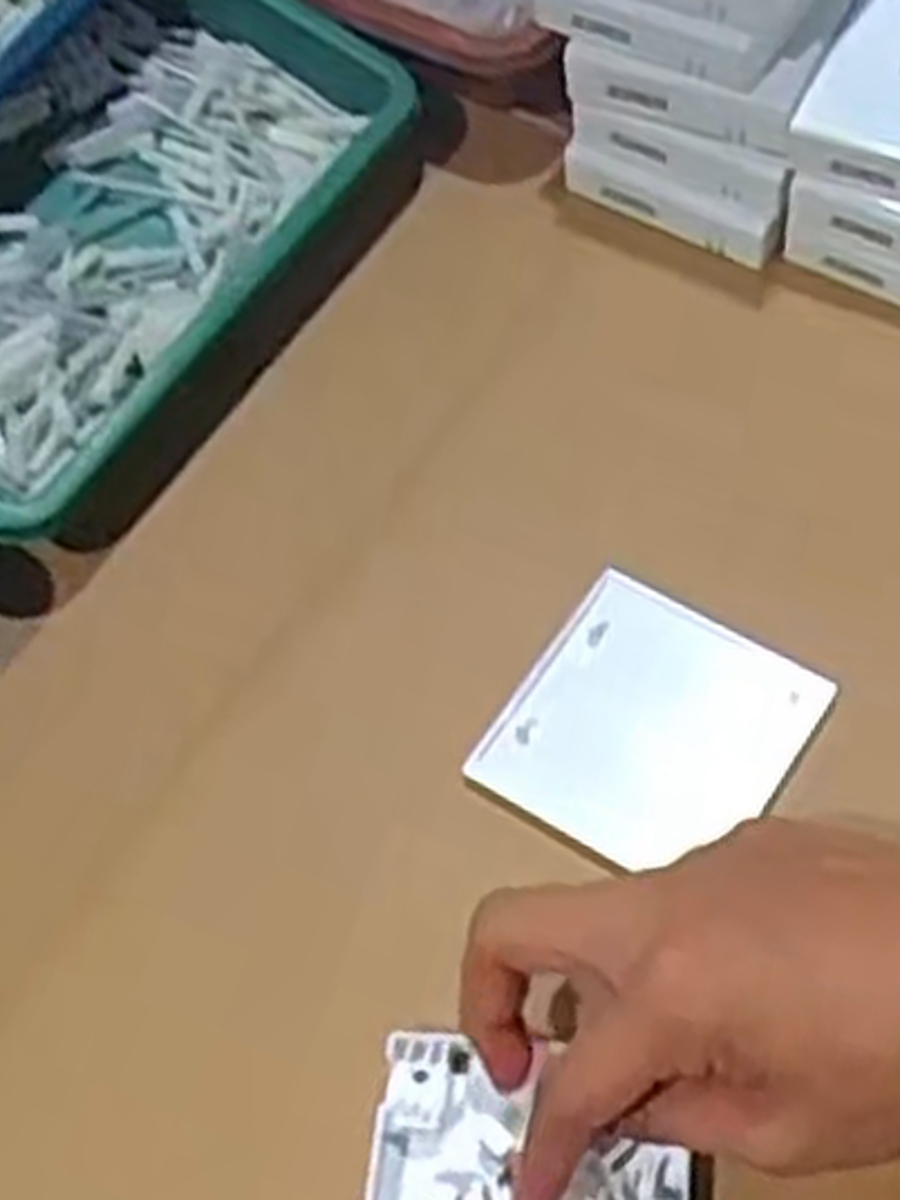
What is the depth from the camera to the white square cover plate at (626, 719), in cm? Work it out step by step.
Opposite edges: (534, 664), (772, 803)
Actual size parallel to the image plane ~ 8.7 cm
Size in the image = sqrt((772 - 534)**2 + (803 - 664)**2) = 276 px
Focal length ~ 1650 px
Distance = focal length * actual size / size in the image = 1650 * 8.7 / 276 = 52.0 cm
